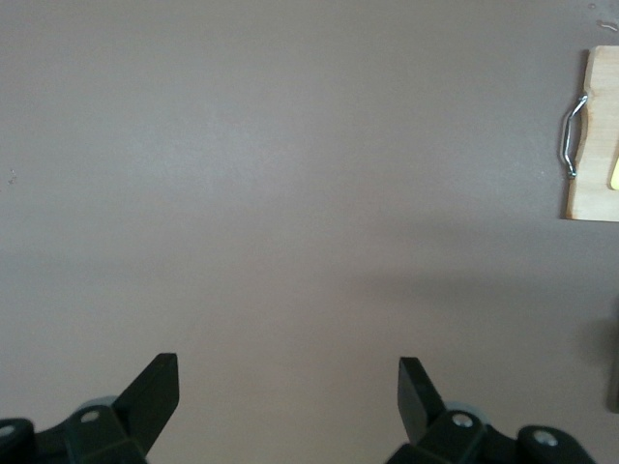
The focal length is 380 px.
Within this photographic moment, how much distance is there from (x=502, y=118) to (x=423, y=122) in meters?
0.114

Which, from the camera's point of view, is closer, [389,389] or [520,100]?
[520,100]

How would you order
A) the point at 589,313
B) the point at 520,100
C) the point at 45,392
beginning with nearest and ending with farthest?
the point at 520,100 < the point at 589,313 < the point at 45,392

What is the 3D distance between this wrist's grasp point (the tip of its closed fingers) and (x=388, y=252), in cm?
42.9

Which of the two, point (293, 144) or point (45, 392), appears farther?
point (45, 392)

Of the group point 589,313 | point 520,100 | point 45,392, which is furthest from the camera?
point 45,392

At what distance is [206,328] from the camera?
604 millimetres

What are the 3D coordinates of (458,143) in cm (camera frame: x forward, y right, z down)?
(54.6, 21.4, -13.6)

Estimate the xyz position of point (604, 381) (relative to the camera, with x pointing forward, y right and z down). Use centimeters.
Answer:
(58.2, 45.7, 22.7)

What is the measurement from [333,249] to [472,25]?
37.7 cm

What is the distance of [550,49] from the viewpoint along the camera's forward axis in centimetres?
52.3

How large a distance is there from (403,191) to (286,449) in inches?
18.28

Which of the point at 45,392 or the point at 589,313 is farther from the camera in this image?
the point at 45,392

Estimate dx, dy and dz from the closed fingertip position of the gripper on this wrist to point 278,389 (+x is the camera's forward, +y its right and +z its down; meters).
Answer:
(0.447, -0.046, 0.188)

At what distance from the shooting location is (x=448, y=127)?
21.42 inches

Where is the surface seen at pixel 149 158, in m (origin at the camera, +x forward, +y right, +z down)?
(0.572, -0.250, -0.120)

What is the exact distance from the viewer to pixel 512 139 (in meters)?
0.542

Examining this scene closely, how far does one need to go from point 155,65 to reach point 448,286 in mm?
554

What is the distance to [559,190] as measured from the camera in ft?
1.798

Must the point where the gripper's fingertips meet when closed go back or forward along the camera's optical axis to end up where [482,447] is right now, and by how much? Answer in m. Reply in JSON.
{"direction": "back", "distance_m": 0.067}

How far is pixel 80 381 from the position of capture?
62.7 centimetres

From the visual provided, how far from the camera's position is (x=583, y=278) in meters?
0.563

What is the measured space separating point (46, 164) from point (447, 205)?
621 mm

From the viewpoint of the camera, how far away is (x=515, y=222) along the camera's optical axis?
21.96 inches

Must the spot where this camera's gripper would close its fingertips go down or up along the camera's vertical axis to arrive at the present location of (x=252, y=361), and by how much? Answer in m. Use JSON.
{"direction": "down", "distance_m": 0.141}

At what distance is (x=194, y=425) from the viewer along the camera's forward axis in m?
0.628

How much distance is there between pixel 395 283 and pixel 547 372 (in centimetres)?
28.2
